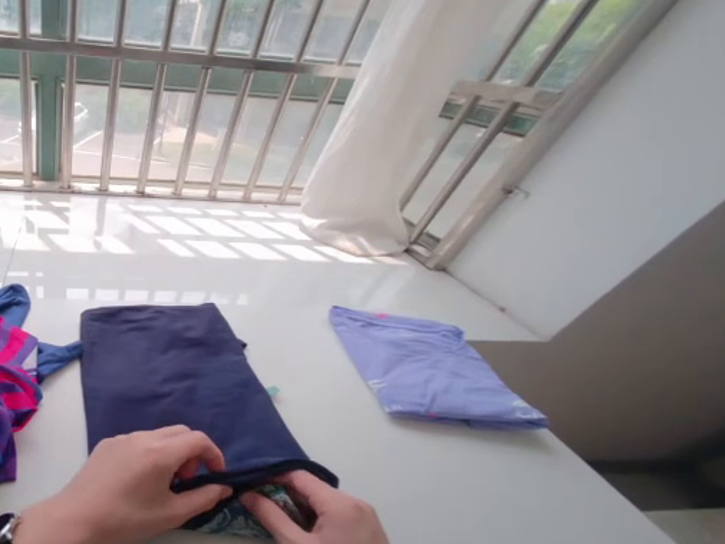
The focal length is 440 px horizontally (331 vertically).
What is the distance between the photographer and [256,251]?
997 mm

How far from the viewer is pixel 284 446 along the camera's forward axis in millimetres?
433

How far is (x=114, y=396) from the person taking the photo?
388mm

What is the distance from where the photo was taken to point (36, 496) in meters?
0.277

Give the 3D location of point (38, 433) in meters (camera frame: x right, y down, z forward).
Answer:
(-0.274, 0.203, 0.331)

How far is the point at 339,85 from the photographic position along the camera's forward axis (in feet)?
3.832

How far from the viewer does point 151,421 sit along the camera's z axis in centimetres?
37.8

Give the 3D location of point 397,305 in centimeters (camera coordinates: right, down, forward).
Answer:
(7.6, 11.0, 127.7)

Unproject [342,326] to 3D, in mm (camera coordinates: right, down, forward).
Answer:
(-24, 97, 669)

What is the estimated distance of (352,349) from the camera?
62.8cm

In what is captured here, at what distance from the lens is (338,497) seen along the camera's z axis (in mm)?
342

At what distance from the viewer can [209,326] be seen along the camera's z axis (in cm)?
55.2
